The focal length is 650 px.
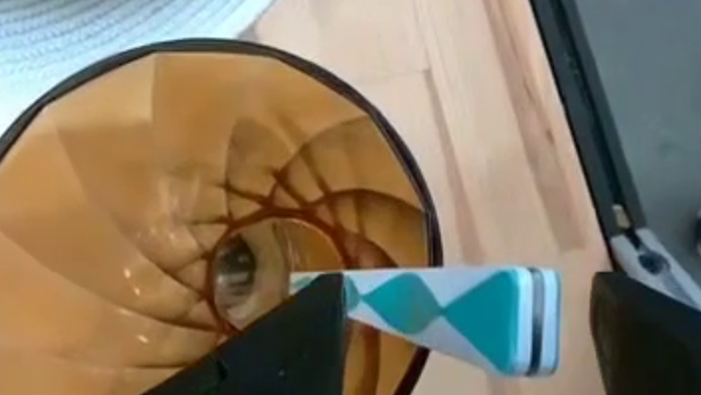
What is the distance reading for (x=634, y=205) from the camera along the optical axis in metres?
0.290

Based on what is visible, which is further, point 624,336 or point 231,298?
point 231,298

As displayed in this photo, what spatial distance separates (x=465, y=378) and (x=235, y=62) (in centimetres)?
19.5

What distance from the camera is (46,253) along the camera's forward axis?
0.477 ft

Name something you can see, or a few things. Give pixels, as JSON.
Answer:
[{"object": "amber glass", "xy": [169, 225]}]

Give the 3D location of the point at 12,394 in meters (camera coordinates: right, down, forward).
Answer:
(-0.063, 0.037, 0.128)

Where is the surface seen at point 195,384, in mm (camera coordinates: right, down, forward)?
(-16, 20, 69)

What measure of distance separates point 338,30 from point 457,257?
0.383 feet

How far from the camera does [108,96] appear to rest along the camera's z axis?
0.133m

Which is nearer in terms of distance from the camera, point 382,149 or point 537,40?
point 382,149

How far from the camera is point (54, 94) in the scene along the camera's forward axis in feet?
0.415

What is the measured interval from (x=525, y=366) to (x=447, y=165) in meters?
0.211

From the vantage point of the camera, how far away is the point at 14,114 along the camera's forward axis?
0.286m

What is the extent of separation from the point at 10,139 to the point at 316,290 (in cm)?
6.9

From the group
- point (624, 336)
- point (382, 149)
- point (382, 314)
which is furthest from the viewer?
point (382, 149)

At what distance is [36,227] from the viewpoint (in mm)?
140

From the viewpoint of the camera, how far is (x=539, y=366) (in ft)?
0.276

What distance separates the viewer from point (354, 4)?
299mm
